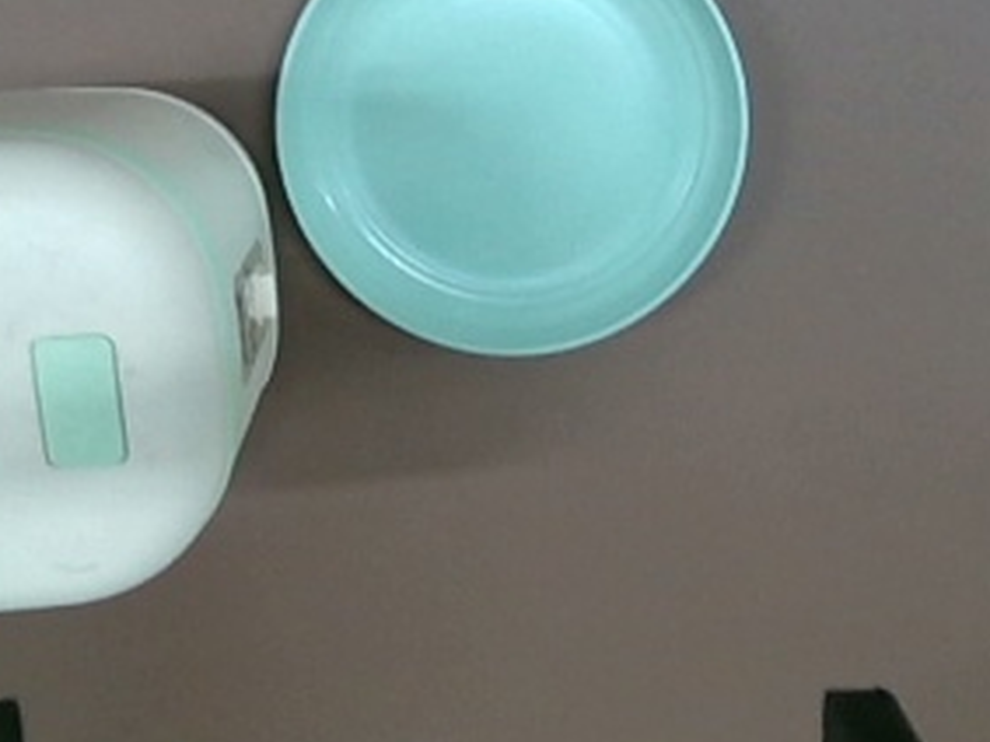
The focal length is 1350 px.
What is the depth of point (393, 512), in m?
0.638
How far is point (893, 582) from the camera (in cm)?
64.8
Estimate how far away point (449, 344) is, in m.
0.595
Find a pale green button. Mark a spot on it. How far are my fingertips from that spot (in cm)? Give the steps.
Where the fingertips would meet: at (438, 679), depth ≈ 15.5 cm
Pale green button: at (75, 369), depth ≈ 42.5 cm
Ahead = object depth − fingertip depth = 42.5 − 15.5 = 27.0 cm
Right of the fingertips ≈ -13.1 cm
Down from the fingertips ≈ -0.5 cm
Total distance = √(ahead² + right² + down²) = √(27.0² + (-13.1)² + (-0.5)²) = 30.0 cm
